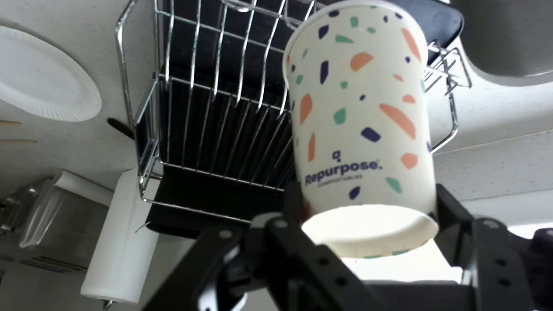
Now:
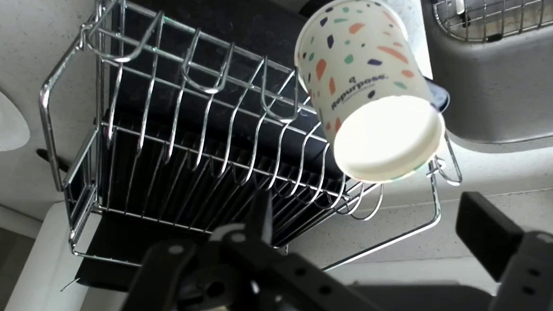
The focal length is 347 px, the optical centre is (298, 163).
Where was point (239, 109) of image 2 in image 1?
[271, 48]
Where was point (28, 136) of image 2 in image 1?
[100, 105]
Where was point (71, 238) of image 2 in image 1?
[141, 183]
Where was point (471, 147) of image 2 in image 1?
[499, 81]
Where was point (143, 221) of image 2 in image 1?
[198, 174]
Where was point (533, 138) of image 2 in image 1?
out of view
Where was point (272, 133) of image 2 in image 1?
hidden
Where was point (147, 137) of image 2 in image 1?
[195, 85]
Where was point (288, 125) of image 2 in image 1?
hidden
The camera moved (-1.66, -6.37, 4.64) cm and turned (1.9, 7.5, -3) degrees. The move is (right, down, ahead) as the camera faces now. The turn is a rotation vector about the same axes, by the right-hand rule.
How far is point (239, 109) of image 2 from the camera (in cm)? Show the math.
Match in image 1: (271, 48)
Lens distortion: small
With the camera's turn undone = (271, 48) rotated by (-1.9, -7.5, 3) degrees = (231, 56)
Disparity in y = 56 - 109 = -53 px
Pixels from centre = 56 - 163 = -107 px
Depth = (focal length · move down - pixels from centre · move ahead) / disparity = (347 · (-6.37) - (-107) · 4.64) / (-53) = (-2210.39 - (-496.48)) / (-53) = -1713.91 / (-53) = 32.3 cm
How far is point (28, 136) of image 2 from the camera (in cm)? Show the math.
Match in image 1: (100, 105)
Lens distortion: small
With the camera's turn undone = (100, 105) rotated by (-1.9, -7.5, 3) degrees = (39, 100)
Disparity in y = 100 - 136 = -36 px
Pixels from centre = 100 - 163 = -63 px
Depth = (focal length · move down - pixels from centre · move ahead) / disparity = (347 · (-6.37) - (-63) · 4.64) / (-36) = (-2210.39 - (-292.32)) / (-36) = -1918.07 / (-36) = 53.3 cm
